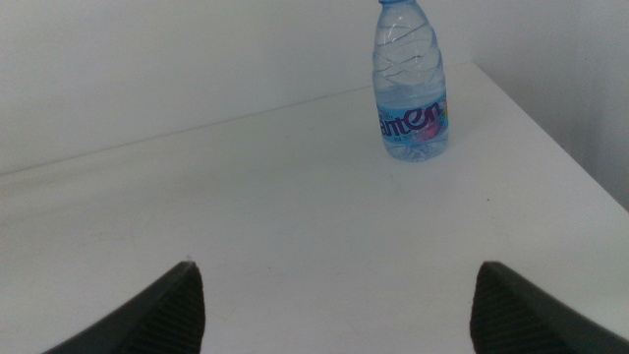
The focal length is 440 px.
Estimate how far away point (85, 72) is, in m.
0.58
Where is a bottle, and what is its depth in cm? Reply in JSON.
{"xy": [409, 78], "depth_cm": 39.1}
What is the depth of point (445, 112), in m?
0.42
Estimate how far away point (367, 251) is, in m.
0.35
